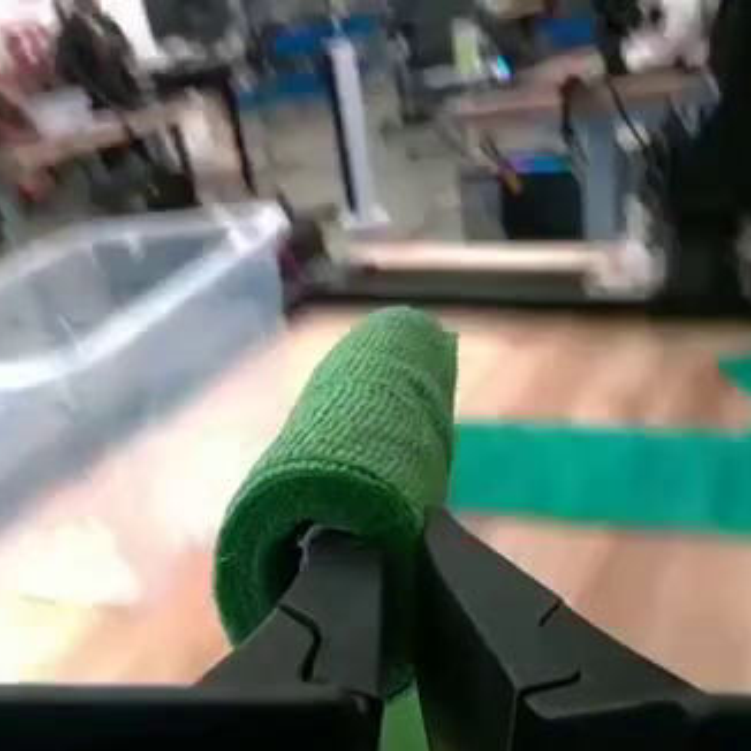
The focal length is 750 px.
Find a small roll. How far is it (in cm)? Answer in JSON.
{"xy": [349, 450], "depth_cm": 10.0}
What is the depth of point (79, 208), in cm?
356.9
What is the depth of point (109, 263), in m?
0.555
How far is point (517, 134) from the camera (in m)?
1.975
